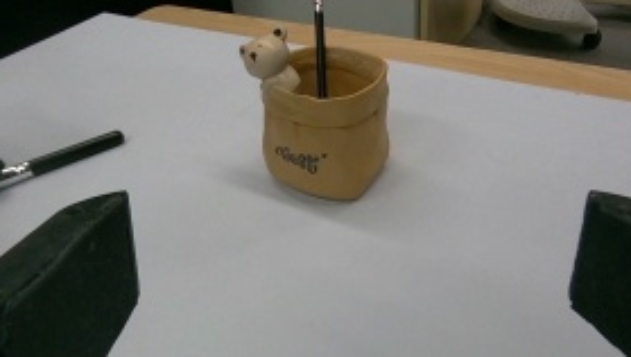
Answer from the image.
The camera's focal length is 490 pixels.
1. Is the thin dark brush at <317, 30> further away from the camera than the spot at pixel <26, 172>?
nope
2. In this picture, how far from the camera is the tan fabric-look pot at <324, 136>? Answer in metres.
about 0.286m
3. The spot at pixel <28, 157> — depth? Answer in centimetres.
about 40.2cm
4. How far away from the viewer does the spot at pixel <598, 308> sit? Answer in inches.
about 3.8in
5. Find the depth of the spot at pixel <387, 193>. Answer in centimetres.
about 32.1cm
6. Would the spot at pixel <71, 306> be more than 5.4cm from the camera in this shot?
yep
